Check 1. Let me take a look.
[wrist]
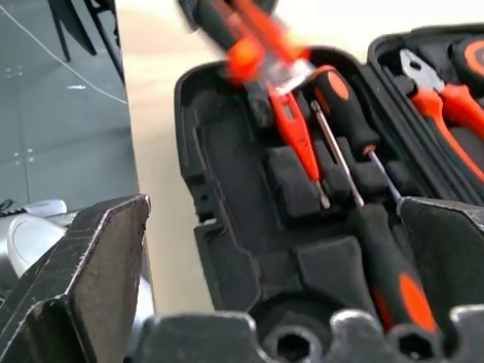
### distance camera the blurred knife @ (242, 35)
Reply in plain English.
Approximately 0.183 metres.

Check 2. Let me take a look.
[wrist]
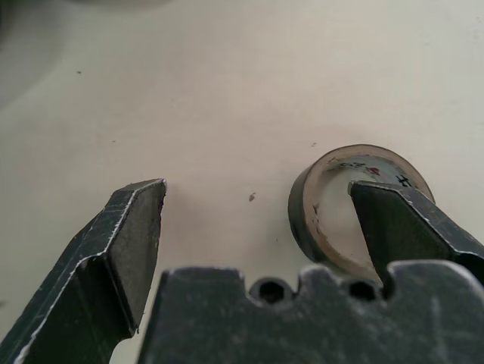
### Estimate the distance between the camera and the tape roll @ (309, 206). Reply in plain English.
0.098 metres or so.

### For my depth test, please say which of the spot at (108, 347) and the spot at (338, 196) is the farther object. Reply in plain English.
The more distant is the spot at (338, 196).

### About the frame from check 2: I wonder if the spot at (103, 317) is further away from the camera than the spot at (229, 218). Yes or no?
No.

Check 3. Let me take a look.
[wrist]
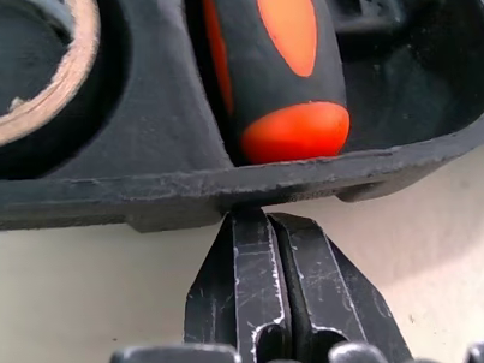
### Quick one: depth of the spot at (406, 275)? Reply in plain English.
Looks like 0.114 metres.

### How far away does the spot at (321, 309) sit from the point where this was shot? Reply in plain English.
Roughly 0.065 metres from the viewpoint.

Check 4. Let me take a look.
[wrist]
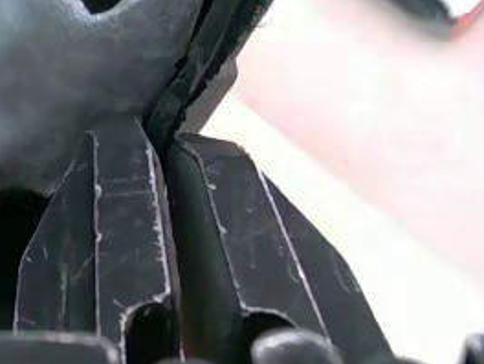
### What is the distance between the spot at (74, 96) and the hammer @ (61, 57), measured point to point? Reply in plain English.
About 0.006 metres, straight-line.

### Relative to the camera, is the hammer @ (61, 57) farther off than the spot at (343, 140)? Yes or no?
No.

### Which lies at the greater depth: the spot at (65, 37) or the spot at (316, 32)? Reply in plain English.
The farther one is the spot at (316, 32).

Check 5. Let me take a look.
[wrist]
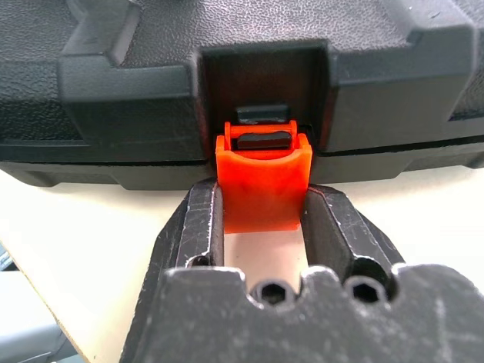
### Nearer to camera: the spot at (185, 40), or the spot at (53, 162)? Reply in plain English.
The spot at (185, 40) is closer.

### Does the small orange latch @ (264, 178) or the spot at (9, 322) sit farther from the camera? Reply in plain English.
The spot at (9, 322), by depth.

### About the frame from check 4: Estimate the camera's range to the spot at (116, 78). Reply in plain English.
0.104 metres, roughly.

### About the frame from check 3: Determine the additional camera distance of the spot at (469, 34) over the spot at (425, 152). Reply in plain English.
Looks like 0.023 metres.

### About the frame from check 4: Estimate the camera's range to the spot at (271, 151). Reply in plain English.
The spot at (271, 151) sits about 0.253 metres away.

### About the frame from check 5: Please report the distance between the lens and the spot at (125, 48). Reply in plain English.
Roughly 0.082 metres.

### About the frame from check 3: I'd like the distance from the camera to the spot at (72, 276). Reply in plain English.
Its depth is about 0.107 metres.

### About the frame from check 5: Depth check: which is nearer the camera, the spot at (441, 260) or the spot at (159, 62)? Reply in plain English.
The spot at (159, 62) is closest.

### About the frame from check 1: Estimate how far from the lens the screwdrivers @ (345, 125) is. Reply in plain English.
Maybe 0.273 metres.

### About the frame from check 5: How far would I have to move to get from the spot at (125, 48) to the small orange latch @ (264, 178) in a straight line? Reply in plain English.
Around 0.052 metres, point to point.

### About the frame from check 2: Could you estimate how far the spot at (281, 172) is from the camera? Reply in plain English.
The spot at (281, 172) sits about 0.116 metres away.

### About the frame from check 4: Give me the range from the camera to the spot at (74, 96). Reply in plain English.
Somewhere near 0.106 metres.

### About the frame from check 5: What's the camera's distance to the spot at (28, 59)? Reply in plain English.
About 0.086 metres from the camera.

